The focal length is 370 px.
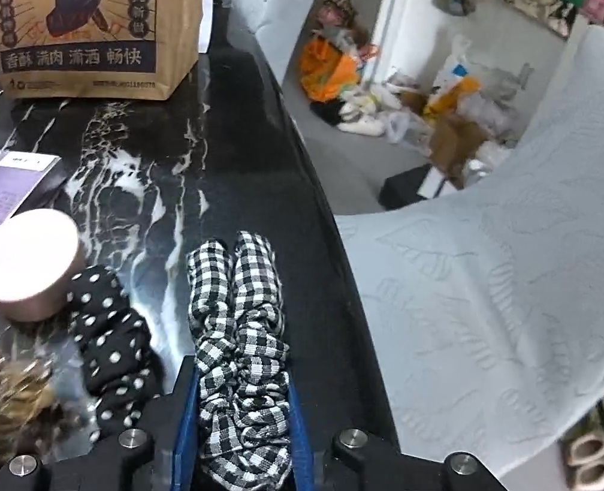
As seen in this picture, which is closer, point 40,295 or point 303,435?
point 303,435

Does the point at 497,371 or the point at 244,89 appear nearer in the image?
the point at 244,89

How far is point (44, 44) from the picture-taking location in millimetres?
197

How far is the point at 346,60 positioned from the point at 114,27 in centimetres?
170.3

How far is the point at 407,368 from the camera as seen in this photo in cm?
45.3

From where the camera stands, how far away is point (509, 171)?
556mm

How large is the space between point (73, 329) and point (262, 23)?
1.601ft

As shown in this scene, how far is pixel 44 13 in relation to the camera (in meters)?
0.179

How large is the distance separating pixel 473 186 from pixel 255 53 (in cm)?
45.7

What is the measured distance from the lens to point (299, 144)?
9.60 inches

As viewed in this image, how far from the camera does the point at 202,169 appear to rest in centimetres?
20.4

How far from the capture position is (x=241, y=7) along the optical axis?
523 mm

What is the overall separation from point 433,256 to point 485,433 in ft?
0.944

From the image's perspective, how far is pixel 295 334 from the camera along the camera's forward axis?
14.9cm

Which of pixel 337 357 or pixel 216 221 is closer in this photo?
pixel 337 357

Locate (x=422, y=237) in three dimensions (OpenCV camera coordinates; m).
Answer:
(0.204, -0.016, 0.602)

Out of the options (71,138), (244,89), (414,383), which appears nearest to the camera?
(71,138)

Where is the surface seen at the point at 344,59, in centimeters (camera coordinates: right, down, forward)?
(24.0, -92.0, 166.8)

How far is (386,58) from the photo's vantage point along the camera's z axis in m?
1.772

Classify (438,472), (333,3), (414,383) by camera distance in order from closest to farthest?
(438,472) → (414,383) → (333,3)

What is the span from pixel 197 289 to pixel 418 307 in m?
0.448

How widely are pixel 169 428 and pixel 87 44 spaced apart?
259 mm

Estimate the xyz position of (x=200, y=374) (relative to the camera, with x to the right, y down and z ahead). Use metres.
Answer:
(-0.030, 0.039, 0.104)
